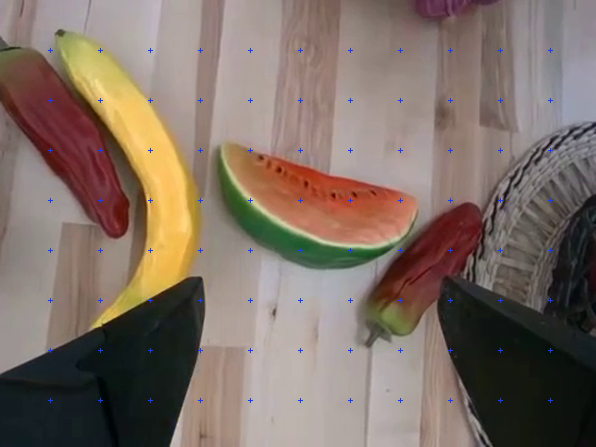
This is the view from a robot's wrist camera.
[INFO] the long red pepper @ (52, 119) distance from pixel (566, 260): 37.5 centimetres
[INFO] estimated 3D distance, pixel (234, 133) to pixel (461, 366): 23.2 centimetres
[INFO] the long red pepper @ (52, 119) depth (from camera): 23.2 centimetres
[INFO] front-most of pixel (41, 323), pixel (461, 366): pixel (461, 366)
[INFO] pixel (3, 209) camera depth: 24.4 centimetres
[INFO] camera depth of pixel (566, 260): 31.7 centimetres
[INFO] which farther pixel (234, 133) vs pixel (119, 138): pixel (234, 133)
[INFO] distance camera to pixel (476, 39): 35.6 centimetres
